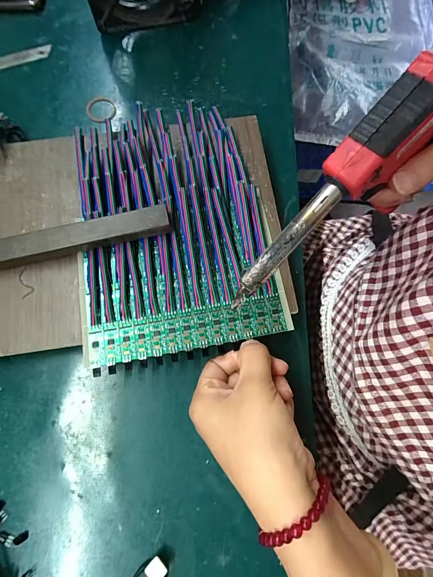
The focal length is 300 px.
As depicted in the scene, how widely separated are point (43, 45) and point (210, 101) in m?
0.21

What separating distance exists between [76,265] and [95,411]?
0.406ft

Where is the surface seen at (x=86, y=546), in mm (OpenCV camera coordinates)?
(-98, 194, 230)

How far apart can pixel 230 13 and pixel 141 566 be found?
573mm

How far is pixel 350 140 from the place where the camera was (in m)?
0.18

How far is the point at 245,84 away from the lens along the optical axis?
1.146 ft

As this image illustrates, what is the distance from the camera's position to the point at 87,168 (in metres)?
0.27

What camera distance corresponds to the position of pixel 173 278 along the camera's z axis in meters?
0.25

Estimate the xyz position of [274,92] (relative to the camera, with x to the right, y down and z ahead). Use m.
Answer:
(0.068, -0.229, 0.355)

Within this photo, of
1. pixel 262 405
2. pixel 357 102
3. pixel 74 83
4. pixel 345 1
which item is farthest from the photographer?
pixel 345 1

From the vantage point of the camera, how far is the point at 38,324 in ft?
0.80

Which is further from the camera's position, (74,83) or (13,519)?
(74,83)

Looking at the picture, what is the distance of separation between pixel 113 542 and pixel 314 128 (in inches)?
32.66

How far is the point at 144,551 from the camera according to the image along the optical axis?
0.748ft

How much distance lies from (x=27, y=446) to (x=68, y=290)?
132mm

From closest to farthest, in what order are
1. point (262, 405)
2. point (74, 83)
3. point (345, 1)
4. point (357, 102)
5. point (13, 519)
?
point (262, 405)
point (13, 519)
point (74, 83)
point (357, 102)
point (345, 1)

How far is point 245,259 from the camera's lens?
0.26 meters

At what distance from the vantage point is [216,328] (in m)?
0.24

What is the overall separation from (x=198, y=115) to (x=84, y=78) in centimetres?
16.5

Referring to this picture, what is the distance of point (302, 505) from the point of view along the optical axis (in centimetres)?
15.9

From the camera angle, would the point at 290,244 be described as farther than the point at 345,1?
No

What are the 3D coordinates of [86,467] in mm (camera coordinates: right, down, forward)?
(-104, 144, 245)
